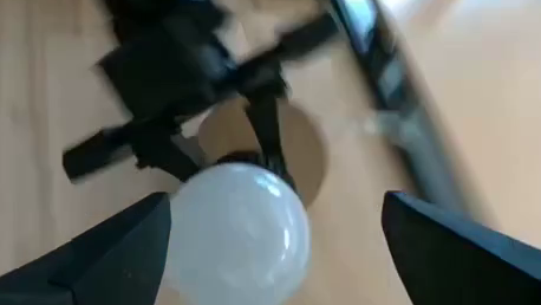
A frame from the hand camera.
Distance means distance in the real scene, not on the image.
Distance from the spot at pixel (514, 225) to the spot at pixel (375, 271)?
Roughly 295 mm
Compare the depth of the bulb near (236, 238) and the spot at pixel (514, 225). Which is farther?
The spot at pixel (514, 225)
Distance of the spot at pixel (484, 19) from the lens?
Roughly 892 mm
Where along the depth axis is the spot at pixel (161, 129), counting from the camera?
Roughly 222 mm
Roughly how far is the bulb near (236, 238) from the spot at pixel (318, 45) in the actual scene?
Roughly 118 mm
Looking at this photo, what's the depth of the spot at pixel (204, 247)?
Roughly 153 mm
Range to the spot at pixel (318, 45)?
Roughly 214 mm
